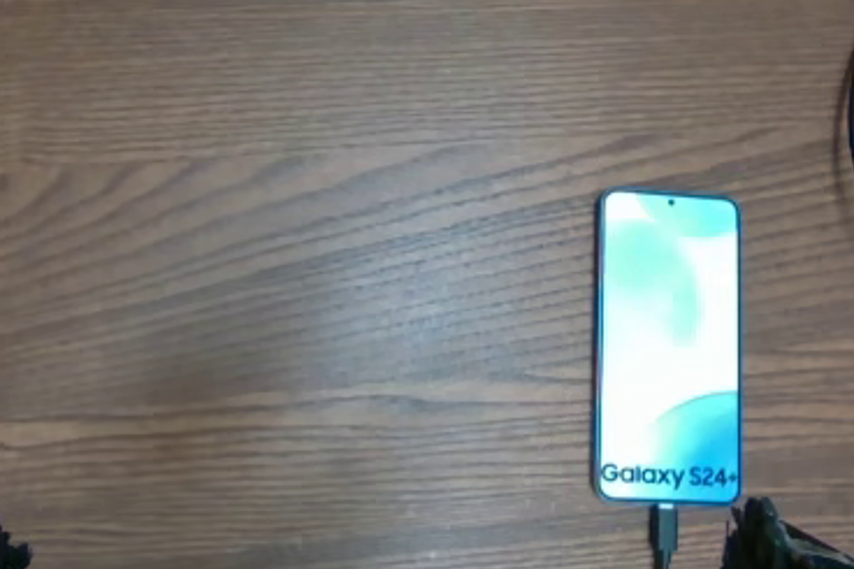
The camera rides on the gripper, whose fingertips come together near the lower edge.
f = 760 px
the phone near (667, 437) left/right of gripper: Right.
the phone near (667, 437) forward distance from tips along the tool axis: 0.23 m.
